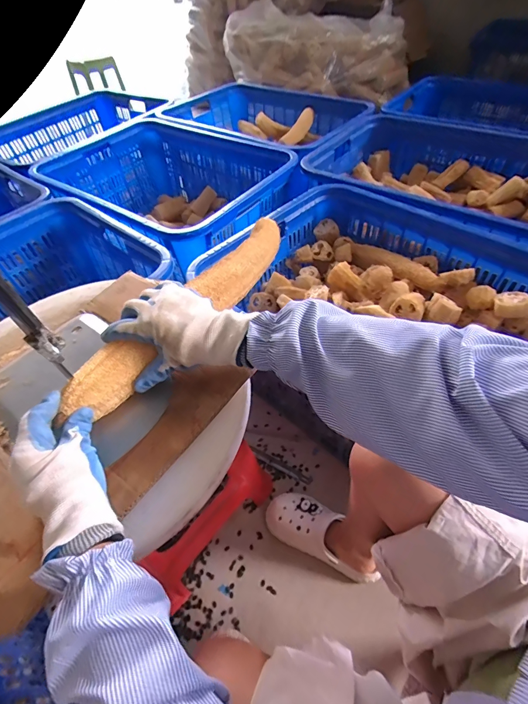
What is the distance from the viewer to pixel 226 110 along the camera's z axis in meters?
1.853

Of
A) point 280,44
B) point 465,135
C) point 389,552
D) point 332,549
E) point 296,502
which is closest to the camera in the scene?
point 389,552

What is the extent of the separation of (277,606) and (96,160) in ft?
5.433

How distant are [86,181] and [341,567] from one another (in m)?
1.613

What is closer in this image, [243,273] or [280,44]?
[243,273]

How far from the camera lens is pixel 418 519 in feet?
1.265

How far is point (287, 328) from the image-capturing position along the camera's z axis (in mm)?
364

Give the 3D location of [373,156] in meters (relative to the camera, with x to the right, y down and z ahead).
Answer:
(0.442, -0.791, 1.417)

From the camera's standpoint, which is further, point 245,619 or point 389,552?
point 245,619

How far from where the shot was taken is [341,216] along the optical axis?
1.035 m

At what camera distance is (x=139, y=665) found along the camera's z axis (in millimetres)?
243

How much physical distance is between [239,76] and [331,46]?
651mm

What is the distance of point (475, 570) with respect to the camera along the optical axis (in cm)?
35.8

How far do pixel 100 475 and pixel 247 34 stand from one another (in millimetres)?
2622

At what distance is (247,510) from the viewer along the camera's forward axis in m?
0.849

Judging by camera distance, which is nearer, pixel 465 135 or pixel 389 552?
pixel 389 552

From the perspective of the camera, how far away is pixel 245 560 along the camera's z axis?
775mm

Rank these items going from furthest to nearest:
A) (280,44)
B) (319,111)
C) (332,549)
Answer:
(280,44)
(319,111)
(332,549)

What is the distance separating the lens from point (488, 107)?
72.88 inches

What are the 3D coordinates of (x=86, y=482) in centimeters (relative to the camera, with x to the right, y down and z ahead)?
(-16.9, 12.5, 33.4)

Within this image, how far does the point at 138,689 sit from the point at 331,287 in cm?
77.4

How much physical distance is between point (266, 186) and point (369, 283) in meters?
0.518

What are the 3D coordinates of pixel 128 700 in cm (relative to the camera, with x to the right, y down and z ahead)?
(-8.8, 22.7, 22.8)
